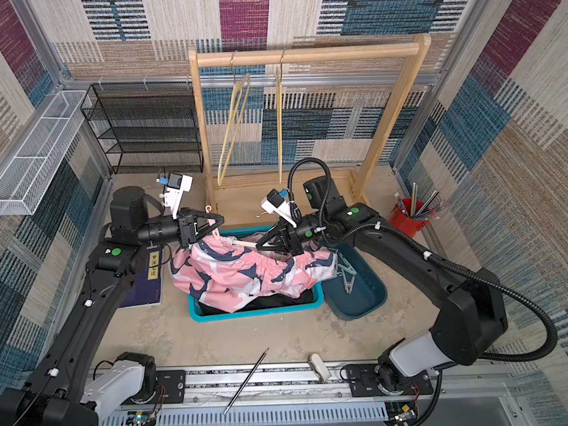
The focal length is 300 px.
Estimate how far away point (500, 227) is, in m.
0.779
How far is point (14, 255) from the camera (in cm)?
75.9
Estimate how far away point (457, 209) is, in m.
0.932
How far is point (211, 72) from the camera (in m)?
0.957
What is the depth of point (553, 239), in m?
0.642
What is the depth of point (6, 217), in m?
0.732
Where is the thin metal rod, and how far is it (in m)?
(261, 360), 0.790 m
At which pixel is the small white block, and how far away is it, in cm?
(320, 369), 75.4 cm
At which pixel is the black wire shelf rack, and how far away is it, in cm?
(142, 127), 111.6 cm
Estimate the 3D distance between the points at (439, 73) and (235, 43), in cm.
64.5
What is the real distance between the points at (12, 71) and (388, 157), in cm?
129.2
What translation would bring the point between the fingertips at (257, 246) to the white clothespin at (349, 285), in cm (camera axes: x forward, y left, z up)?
17.4, -28.3, -14.5
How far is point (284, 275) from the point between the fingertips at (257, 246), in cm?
9.5
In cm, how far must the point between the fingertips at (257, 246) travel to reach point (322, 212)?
18.5
